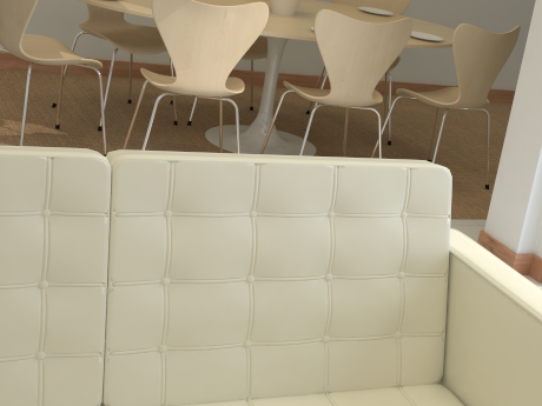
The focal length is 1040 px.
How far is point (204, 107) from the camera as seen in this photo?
20.7 feet

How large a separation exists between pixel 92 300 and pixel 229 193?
13.4 inches

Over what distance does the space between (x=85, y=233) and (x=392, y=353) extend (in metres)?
0.74

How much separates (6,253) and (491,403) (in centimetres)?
104

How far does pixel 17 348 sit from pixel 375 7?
4701 millimetres

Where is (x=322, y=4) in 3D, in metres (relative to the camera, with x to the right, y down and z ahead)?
(0.30, -1.17, 6.10)

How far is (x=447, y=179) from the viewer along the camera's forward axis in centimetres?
234

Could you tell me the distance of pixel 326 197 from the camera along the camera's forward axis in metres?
2.23

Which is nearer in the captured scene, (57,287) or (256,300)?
(57,287)

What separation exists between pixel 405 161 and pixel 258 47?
3729 millimetres

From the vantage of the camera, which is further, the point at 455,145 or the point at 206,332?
the point at 455,145

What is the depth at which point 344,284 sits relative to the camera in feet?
7.42

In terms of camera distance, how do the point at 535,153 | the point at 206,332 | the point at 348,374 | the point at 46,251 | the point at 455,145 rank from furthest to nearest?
the point at 455,145 > the point at 535,153 > the point at 348,374 > the point at 206,332 > the point at 46,251

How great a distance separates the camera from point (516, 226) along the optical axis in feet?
14.3

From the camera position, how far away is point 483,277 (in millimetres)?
2242

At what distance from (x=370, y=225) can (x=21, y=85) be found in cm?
425

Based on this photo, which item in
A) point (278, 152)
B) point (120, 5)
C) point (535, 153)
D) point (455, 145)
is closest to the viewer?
point (535, 153)

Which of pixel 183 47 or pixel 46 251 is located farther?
pixel 183 47

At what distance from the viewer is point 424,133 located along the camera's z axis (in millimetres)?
6554

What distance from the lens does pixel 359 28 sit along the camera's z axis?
4.71 metres

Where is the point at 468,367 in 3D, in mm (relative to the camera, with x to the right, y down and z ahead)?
(436, 365, 2294)

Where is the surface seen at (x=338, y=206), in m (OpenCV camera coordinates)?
(0.15, 0.01, 2.25)

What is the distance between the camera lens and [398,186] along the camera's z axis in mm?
2293
